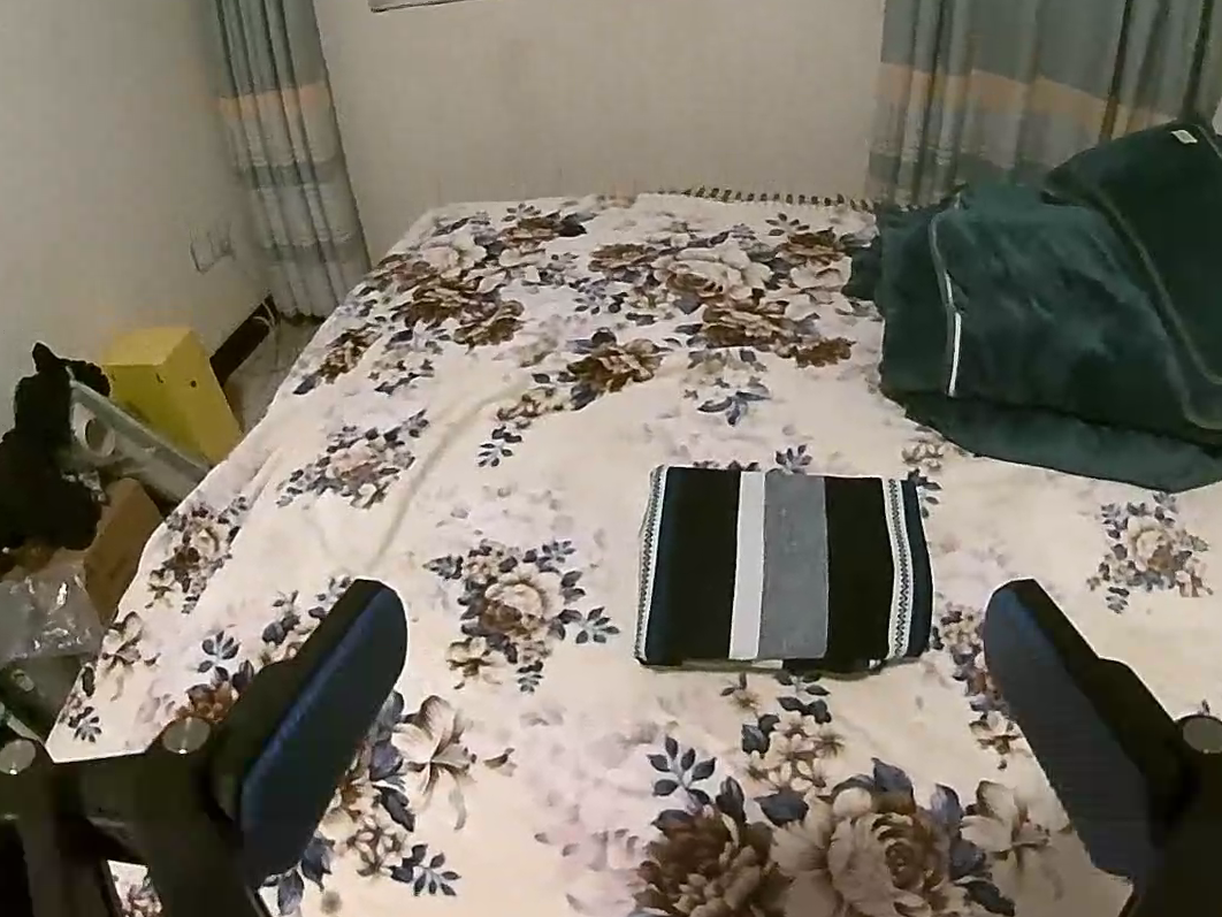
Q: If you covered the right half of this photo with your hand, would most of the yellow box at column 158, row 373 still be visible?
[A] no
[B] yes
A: [B]
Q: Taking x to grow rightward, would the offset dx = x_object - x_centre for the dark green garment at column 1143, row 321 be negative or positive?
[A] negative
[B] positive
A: [B]
